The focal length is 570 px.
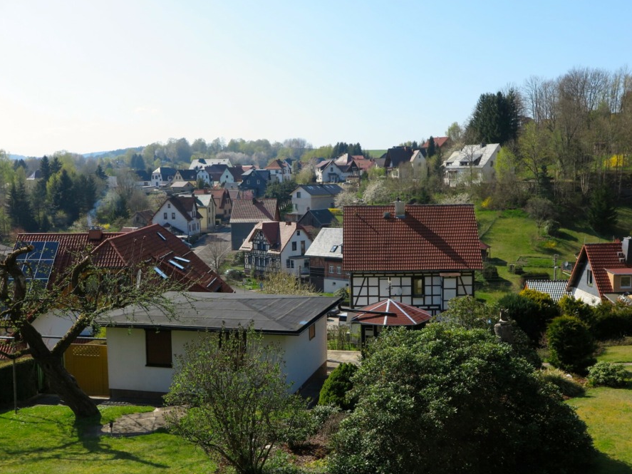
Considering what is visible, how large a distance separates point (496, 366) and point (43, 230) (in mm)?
73310

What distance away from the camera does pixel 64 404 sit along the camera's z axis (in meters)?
14.0

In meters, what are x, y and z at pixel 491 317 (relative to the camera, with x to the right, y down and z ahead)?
(4.56, 2.10, 14.58)

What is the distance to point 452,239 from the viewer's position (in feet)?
86.5

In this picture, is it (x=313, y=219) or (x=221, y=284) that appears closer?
(x=221, y=284)

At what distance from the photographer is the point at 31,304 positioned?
1251 cm

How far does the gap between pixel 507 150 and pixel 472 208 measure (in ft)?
113

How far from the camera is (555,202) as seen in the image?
54471mm

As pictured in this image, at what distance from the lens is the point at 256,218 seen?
70.5m

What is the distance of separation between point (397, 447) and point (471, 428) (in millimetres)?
1272

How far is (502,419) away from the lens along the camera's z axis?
9.08 metres

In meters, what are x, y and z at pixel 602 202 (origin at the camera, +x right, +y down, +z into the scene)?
(25.61, -3.12, 49.83)

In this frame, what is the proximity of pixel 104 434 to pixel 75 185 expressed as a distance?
74.9 meters

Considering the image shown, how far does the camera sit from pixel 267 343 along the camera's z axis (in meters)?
13.5

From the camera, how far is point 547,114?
223ft

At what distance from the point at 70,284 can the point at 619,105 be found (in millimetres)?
67252

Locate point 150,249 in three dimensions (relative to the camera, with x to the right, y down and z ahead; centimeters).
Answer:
(-753, 59, 2604)

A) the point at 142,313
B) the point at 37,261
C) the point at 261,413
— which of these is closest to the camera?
the point at 261,413

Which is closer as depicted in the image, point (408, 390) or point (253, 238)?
point (408, 390)

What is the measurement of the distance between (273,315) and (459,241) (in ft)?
46.1

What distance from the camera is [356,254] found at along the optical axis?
25811 millimetres

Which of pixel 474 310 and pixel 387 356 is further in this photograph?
pixel 474 310

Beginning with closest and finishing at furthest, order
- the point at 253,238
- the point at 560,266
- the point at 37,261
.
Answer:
the point at 37,261
the point at 560,266
the point at 253,238
